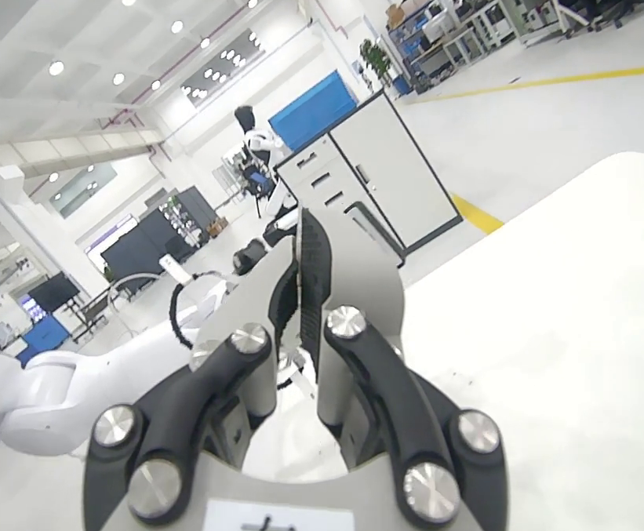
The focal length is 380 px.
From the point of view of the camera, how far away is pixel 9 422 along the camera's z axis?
433 mm

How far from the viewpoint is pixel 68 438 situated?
17.71 inches

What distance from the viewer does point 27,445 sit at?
1.444ft

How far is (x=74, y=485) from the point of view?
2.566m

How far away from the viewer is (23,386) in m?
0.451
